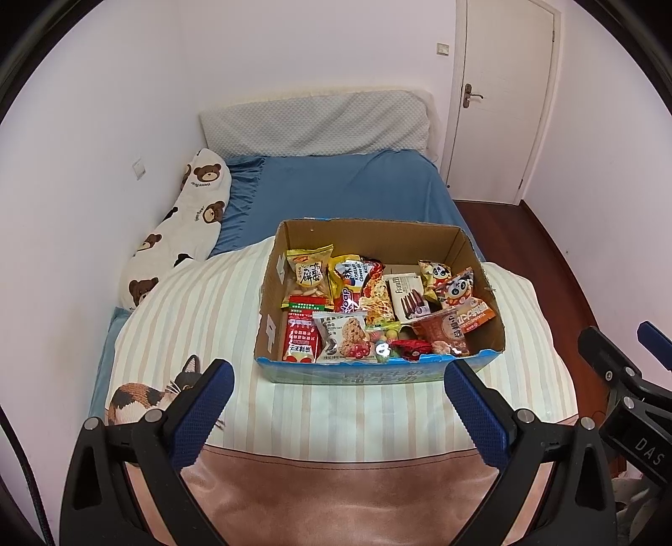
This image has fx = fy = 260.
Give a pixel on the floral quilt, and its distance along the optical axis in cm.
not in the image
The striped quilt located at column 202, row 315 is how far from the camera?
~42.9 cm
